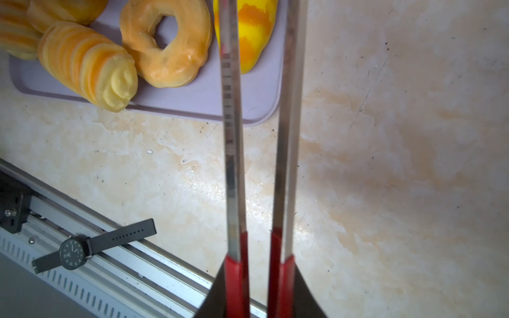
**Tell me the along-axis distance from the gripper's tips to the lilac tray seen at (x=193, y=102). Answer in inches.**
5.9 inches

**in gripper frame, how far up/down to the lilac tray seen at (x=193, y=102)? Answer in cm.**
up 4.6 centimetres

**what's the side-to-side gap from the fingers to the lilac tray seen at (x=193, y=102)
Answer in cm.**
left 7.2 centimetres

